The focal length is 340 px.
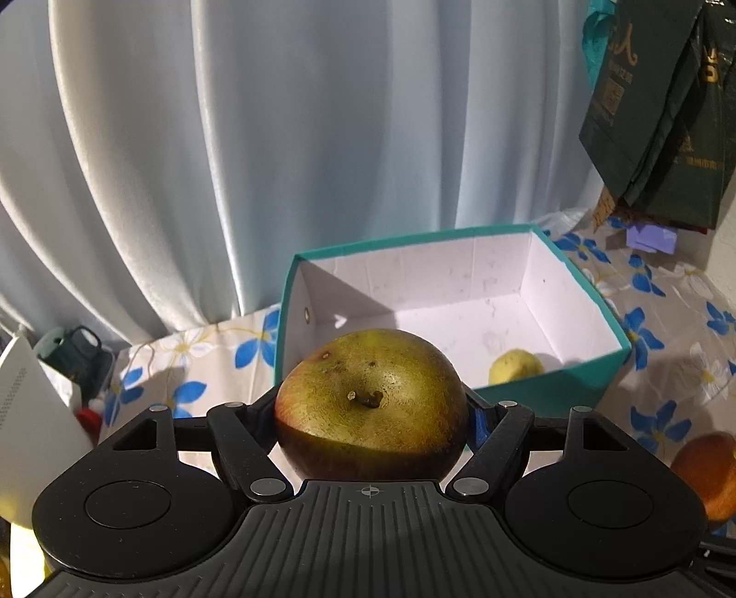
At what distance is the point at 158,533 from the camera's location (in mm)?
42

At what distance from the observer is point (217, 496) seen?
0.06 meters

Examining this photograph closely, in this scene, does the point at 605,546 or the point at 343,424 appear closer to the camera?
the point at 605,546

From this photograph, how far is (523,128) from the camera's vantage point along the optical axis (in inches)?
16.70

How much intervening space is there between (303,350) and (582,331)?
289 millimetres

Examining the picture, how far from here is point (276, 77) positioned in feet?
0.97

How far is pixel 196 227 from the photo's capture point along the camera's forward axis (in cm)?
36.8

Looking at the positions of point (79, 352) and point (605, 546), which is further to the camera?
point (79, 352)

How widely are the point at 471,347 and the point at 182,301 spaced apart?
372 millimetres

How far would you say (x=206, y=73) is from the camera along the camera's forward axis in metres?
0.25

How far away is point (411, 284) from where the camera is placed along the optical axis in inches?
16.29

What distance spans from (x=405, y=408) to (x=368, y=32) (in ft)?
1.31

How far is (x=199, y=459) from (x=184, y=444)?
0.834 feet

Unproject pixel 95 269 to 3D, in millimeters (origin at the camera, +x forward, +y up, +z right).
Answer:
(356, 47, -369)

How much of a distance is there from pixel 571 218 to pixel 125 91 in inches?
27.40

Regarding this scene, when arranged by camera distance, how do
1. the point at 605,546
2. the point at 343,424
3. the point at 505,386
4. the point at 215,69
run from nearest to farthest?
1. the point at 605,546
2. the point at 343,424
3. the point at 505,386
4. the point at 215,69

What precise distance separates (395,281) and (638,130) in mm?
358

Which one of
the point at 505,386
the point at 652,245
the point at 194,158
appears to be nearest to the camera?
the point at 505,386

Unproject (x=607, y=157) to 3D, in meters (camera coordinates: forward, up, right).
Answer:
(0.341, 0.192, 0.315)

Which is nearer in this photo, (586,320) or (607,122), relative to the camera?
(586,320)

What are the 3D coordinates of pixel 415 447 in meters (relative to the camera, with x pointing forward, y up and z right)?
(0.094, -0.042, 0.014)

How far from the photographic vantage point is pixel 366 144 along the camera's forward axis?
40.0 cm

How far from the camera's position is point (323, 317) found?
43.6 cm
